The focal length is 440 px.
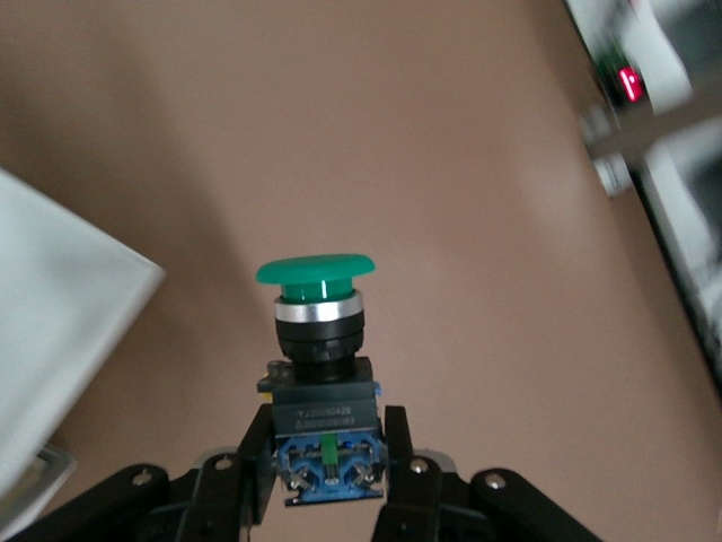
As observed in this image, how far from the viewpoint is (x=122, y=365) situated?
0.37 meters

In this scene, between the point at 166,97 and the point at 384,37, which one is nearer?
the point at 166,97

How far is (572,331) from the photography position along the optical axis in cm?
45.6

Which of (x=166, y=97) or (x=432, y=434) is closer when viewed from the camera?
(x=166, y=97)

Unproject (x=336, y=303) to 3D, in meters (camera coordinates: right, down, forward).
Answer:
(-0.009, 0.010, 0.140)

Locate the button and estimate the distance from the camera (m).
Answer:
[319,339], 0.139 m

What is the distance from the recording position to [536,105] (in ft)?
1.47

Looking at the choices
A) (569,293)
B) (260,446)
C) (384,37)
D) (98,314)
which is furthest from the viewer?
(569,293)

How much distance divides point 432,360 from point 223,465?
328 mm

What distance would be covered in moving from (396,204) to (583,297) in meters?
0.23

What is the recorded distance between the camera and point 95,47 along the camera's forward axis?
0.36 metres

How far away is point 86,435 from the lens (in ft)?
1.19

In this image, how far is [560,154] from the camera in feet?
1.49

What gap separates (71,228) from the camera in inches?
13.49

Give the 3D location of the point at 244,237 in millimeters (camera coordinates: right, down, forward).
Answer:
(-107, -31, 390)

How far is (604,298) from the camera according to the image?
0.46 m

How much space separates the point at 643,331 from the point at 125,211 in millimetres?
532

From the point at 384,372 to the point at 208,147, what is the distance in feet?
0.85
